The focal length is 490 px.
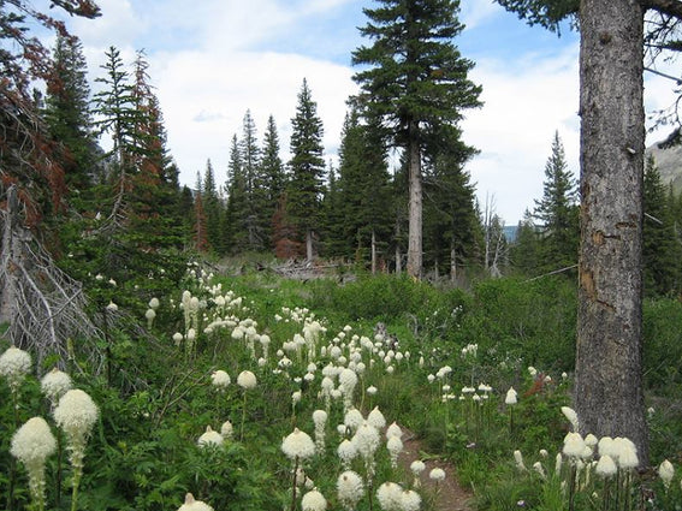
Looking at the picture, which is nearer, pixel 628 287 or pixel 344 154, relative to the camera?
pixel 628 287

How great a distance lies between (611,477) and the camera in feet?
9.95

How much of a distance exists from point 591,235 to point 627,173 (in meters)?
0.63

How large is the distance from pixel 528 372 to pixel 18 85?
782cm

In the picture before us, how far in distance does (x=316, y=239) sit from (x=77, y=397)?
129ft

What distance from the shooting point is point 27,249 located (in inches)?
207

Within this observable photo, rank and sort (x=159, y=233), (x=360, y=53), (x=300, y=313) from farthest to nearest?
(x=360, y=53) → (x=300, y=313) → (x=159, y=233)

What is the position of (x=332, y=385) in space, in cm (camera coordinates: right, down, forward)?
(-8, 125, 471)

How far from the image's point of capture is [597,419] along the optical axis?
4.49m

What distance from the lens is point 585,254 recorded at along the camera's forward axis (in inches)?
185

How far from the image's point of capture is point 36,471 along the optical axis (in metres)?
1.68

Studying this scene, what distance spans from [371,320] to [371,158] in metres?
9.54

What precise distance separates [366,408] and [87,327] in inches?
127

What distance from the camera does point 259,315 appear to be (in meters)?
9.29

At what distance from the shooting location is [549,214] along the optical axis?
4728 centimetres

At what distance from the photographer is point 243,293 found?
37.3 ft

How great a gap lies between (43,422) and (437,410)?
15.3 ft

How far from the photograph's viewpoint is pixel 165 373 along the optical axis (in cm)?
463

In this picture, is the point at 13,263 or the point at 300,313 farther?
the point at 300,313

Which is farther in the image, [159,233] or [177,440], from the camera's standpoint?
[159,233]

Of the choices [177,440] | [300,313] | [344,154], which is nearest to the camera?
[177,440]

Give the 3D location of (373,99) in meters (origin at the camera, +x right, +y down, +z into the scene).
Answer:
(1.16, -5.59, 17.45)

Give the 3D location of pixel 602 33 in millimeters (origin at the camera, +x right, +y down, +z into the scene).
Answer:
(2462, -2099, 4587)
